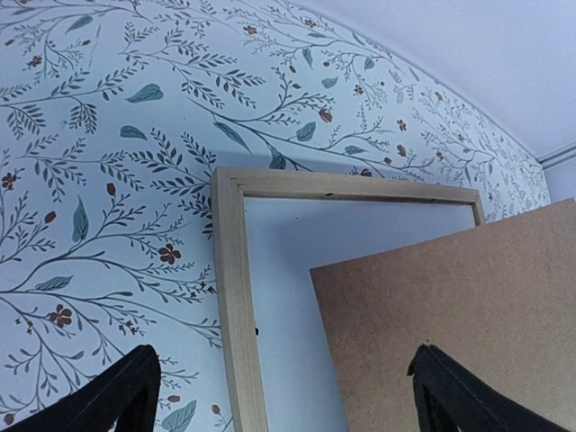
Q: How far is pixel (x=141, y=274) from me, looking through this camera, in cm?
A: 19.1
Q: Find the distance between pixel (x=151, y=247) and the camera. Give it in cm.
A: 19.9
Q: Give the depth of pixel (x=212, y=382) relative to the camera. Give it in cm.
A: 19.0
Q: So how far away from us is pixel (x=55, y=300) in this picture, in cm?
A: 15.9
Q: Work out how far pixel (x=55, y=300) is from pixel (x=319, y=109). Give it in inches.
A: 11.3
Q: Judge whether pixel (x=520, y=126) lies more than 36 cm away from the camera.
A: Yes
